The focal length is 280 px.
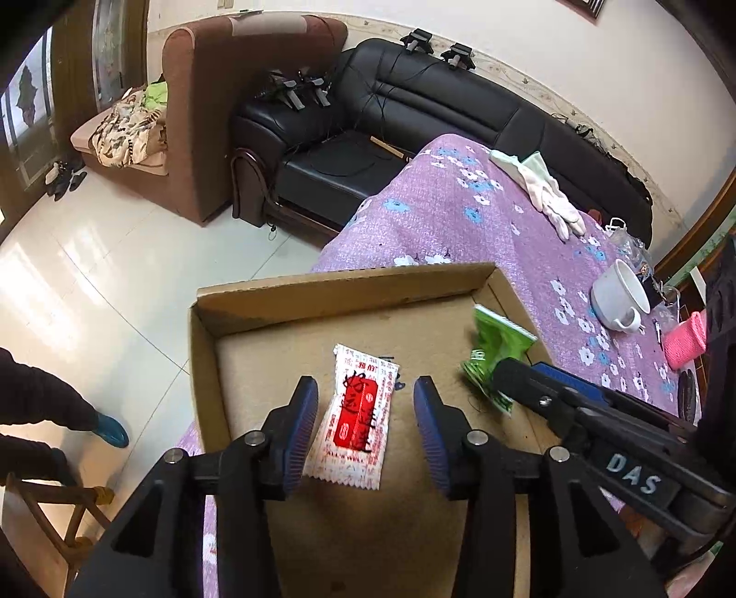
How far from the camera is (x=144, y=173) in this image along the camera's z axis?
953 mm

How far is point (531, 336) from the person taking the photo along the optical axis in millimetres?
162

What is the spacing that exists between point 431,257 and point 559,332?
6.07 inches

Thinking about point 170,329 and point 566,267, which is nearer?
point 566,267

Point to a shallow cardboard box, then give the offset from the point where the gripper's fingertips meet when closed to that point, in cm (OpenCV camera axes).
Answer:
(323, 293), offset (-2.3, -4.3, 1.9)

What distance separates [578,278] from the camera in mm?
312

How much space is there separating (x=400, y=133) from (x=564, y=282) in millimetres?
1123

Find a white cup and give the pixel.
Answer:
[618,293]

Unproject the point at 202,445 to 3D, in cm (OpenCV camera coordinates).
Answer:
(-6.4, 5.4, 8.8)

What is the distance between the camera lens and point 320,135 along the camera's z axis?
0.972 metres

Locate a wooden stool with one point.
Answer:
(69,516)

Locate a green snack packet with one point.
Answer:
[497, 345]

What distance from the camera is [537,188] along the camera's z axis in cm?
36.3

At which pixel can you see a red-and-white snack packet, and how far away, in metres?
(353,414), 0.136 metres

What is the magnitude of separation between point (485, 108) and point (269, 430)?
139.3 centimetres

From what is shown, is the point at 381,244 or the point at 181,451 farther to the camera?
the point at 381,244

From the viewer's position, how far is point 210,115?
2.402 ft

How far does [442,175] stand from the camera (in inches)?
12.89

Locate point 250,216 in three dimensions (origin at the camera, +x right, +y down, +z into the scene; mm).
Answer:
(-535, -430, 1185)

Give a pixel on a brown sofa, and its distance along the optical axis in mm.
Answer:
(207, 115), 719 mm

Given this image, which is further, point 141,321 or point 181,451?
point 141,321

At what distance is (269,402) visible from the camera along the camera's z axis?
0.451 feet

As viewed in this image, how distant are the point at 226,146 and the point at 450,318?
1169 mm
